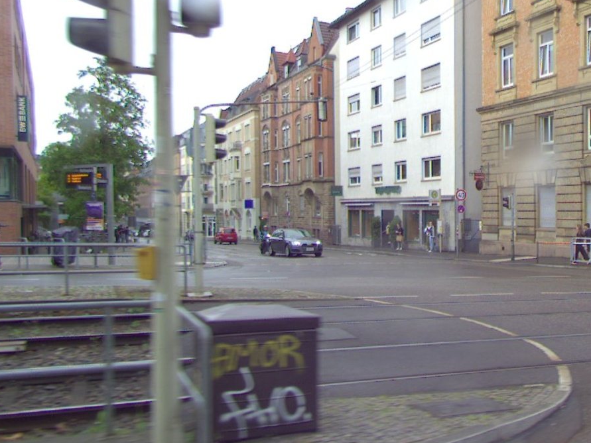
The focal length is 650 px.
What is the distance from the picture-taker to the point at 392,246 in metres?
43.9

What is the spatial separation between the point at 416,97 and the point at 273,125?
99.1 feet

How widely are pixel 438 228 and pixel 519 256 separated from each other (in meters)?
9.49

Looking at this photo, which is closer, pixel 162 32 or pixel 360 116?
pixel 162 32

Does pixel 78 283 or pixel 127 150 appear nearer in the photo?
pixel 78 283

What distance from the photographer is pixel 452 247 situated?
38.3 meters

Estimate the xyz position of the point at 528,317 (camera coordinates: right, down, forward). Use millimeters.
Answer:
(3730, 1482, 10008)

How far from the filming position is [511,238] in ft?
97.0

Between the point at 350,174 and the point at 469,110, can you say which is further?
the point at 350,174

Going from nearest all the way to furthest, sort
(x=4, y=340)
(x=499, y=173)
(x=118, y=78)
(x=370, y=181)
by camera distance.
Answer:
(x=118, y=78)
(x=4, y=340)
(x=499, y=173)
(x=370, y=181)

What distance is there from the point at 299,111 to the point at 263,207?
1379cm

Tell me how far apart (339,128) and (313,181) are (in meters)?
5.04

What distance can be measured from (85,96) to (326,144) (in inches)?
881

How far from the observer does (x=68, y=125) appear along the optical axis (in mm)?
40991

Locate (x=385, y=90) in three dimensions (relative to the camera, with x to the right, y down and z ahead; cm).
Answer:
(647, -903, 4631)

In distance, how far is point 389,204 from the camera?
45.9 metres

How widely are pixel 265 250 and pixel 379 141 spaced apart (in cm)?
1336

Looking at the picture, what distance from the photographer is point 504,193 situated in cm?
2980

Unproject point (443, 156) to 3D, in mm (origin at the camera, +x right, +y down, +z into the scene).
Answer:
(9070, -3865, 39104)

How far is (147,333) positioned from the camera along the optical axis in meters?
9.20

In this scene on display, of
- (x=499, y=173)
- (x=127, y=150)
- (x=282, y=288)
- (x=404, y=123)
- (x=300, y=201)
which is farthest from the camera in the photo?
(x=300, y=201)

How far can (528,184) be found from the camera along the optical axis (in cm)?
3122

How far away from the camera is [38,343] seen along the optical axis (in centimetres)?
892
